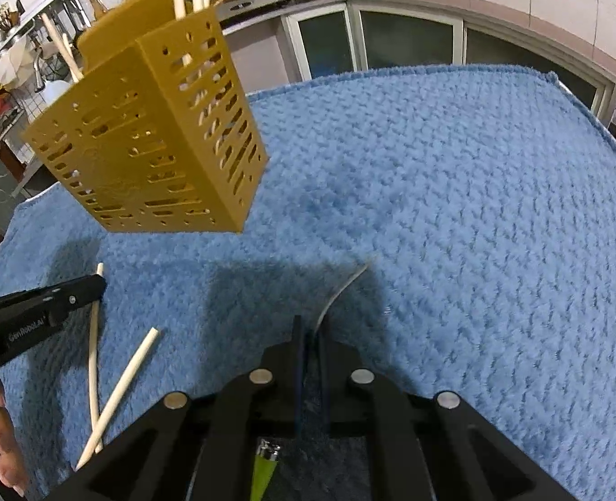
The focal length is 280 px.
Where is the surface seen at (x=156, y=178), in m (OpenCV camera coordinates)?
(-0.088, -0.041, 0.140)

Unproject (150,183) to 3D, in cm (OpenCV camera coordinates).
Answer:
(-9.5, -4.0, 14.4)

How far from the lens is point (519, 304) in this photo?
0.112 m

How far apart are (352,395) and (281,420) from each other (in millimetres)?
23

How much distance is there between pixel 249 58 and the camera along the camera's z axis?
88.3cm

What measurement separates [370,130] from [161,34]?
0.553 feet

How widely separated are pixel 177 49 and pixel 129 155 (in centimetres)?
6.4

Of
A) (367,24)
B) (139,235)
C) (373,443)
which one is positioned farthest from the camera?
(367,24)

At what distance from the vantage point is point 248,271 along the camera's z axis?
15.7cm

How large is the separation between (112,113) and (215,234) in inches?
4.04

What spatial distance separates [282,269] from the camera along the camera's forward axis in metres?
0.153

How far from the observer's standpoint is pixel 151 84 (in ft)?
0.291

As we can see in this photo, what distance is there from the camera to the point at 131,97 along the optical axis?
0.306 feet

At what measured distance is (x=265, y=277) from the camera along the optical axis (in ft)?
0.499

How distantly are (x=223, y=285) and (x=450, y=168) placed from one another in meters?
0.166

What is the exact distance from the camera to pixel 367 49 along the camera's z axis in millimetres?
985

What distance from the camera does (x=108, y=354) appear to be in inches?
5.64

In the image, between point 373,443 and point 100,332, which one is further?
point 100,332

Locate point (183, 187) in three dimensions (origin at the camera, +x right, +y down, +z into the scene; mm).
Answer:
(-72, -36, 146)

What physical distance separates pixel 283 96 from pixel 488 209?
0.767 feet

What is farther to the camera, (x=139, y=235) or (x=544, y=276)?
(x=139, y=235)

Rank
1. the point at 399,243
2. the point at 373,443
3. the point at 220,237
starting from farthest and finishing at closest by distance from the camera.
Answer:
the point at 220,237, the point at 399,243, the point at 373,443

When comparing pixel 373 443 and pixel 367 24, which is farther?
pixel 367 24
